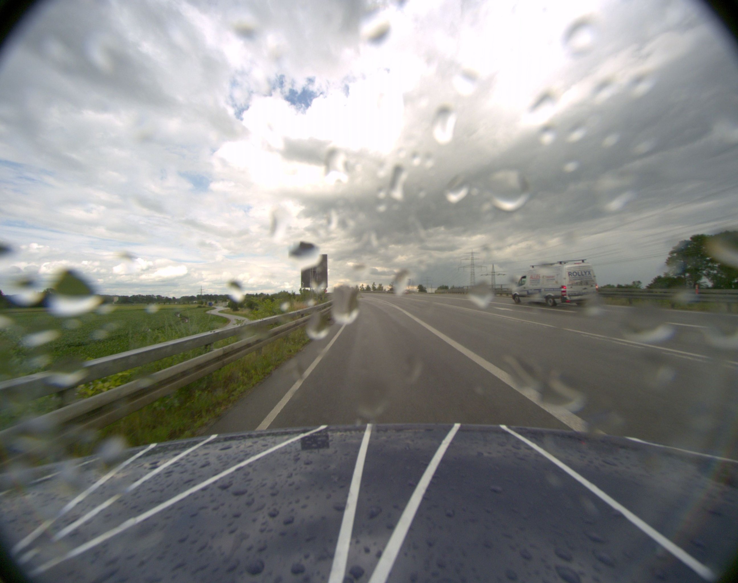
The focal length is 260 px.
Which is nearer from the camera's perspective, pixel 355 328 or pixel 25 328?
pixel 355 328

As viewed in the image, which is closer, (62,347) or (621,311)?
(621,311)

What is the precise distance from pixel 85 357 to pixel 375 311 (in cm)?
2979

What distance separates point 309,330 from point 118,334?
50.7m

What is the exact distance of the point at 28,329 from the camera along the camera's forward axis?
181 ft

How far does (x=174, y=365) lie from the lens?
341 cm

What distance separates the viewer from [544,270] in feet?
53.3

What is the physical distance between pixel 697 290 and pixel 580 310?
431 cm

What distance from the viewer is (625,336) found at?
753 cm

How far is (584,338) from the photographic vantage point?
758 cm

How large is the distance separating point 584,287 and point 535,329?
6202 mm

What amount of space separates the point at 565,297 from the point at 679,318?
4.55m

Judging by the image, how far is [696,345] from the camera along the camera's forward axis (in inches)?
247

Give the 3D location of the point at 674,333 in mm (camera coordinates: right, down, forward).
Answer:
(8970, 1161, 7660)

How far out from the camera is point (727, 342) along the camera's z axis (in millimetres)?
6410

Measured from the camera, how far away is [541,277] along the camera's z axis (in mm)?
17075

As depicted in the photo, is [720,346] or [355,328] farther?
[355,328]

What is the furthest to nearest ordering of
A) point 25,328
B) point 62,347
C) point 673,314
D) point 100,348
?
point 25,328 → point 62,347 → point 100,348 → point 673,314

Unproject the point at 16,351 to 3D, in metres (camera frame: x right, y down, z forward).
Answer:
(-11.72, 1.88, 8.58)

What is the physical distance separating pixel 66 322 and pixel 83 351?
63999 mm

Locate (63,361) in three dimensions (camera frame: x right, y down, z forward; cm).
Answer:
(-2921, 633, 2467)

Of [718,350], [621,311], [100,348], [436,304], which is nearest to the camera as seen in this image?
[718,350]

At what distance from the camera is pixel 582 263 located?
1340cm
